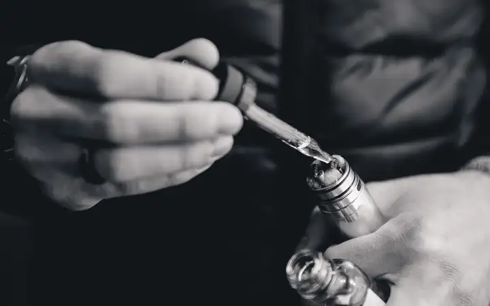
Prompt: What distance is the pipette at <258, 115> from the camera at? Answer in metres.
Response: 0.335 m.

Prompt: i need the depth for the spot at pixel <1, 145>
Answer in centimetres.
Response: 33.5 cm.

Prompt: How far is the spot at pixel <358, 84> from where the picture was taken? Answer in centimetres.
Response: 43.1 cm.

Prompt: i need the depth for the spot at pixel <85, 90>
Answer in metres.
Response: 0.293 m.

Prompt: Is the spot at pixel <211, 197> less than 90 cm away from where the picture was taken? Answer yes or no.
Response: Yes.

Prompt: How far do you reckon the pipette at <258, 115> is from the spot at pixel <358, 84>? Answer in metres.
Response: 0.117 m.

